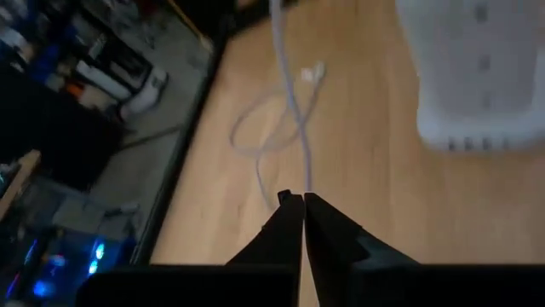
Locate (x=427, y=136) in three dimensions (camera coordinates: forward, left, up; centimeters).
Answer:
(23.9, -13.4, 1.6)

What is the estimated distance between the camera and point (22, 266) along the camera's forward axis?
1.53 m

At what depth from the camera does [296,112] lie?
39.1 cm

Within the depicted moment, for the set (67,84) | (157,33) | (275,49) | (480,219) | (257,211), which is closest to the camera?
(480,219)

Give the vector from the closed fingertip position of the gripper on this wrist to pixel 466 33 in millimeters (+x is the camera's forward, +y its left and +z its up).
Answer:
(42, -96, 87)

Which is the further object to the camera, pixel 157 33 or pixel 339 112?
pixel 157 33

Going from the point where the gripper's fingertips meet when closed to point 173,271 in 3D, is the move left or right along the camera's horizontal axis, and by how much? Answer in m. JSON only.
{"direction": "left", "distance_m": 0.023}

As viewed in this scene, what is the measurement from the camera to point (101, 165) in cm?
300.7

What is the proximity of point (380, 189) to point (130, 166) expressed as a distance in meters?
2.99

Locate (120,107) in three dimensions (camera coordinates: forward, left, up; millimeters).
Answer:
(3440, 1933, 600)

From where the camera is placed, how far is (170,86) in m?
3.30

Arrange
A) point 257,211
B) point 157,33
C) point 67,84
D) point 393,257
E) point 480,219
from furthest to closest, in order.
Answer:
point 157,33 → point 67,84 → point 257,211 → point 480,219 → point 393,257

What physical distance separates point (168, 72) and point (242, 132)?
358.9cm

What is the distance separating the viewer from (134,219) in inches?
87.95

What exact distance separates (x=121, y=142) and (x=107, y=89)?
0.63 metres

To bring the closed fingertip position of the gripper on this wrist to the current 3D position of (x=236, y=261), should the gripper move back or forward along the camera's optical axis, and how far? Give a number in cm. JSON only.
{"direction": "back", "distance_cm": 5.1}

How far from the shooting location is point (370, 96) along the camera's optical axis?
0.33 metres

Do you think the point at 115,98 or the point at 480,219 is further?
the point at 115,98

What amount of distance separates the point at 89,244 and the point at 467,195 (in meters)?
2.15

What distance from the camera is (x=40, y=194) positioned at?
221.9 cm

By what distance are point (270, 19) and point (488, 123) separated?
491mm

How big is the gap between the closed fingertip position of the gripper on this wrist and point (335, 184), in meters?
0.20

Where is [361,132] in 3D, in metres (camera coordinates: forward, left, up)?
(0.313, -0.099, 0.026)

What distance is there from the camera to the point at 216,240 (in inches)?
14.09

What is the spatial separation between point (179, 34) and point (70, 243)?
130.89 inches

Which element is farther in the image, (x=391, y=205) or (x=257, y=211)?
(x=257, y=211)

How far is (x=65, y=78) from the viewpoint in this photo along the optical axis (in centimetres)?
298.6
